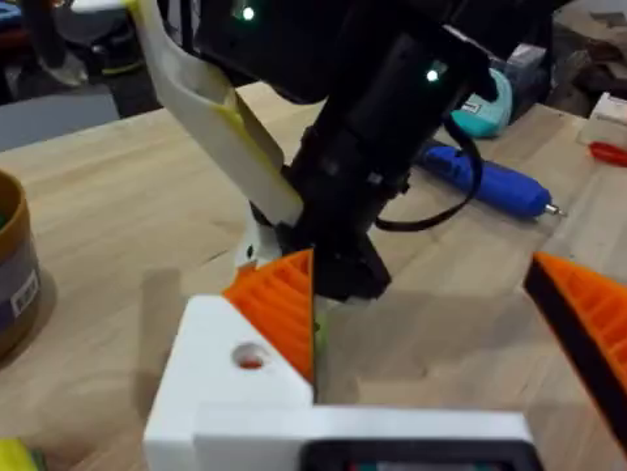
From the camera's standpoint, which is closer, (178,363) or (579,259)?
(178,363)

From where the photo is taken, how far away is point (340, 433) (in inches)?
3.24

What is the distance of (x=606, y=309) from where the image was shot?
0.132m

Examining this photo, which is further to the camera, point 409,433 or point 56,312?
point 56,312

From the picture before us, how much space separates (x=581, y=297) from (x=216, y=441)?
111mm

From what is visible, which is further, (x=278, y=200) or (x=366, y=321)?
(x=366, y=321)

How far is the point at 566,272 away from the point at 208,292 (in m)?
0.306

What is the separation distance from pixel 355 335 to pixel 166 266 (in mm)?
179

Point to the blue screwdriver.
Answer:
[490, 183]

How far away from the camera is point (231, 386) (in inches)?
3.84

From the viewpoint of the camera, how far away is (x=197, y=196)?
522mm

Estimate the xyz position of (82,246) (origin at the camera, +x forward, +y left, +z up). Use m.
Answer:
(0.435, 0.212, -0.010)

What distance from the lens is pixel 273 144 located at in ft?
0.848

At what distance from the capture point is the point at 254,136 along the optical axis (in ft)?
0.784

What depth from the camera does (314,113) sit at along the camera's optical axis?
748mm

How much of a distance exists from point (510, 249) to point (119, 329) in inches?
15.06

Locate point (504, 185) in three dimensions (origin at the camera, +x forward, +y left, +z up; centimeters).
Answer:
(54.1, -21.7, 5.7)

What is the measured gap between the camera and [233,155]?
22.1 centimetres
